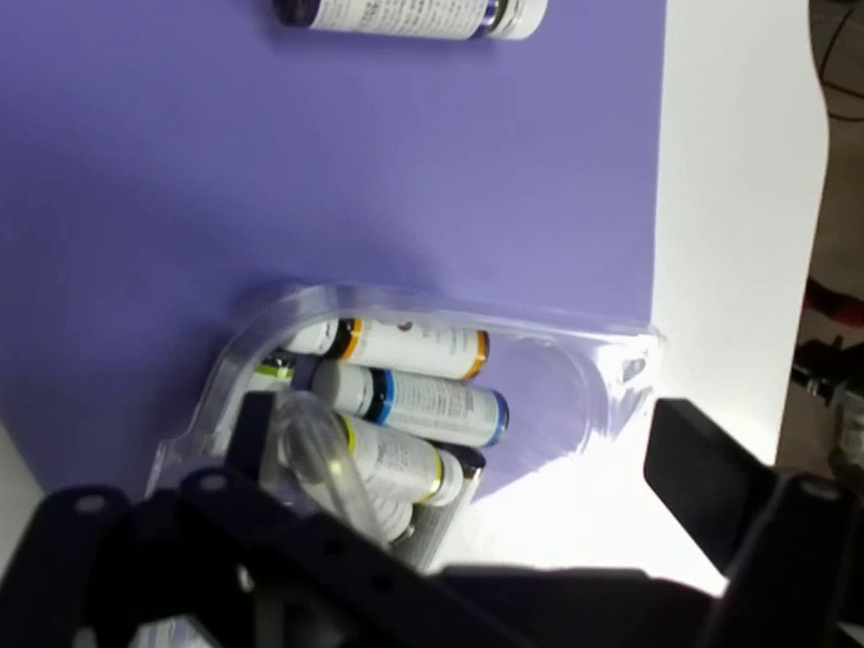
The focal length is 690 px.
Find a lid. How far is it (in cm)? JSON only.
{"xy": [341, 385], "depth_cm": 22.4}
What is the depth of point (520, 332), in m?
0.279
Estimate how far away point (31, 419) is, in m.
0.220
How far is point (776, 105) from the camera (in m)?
0.286
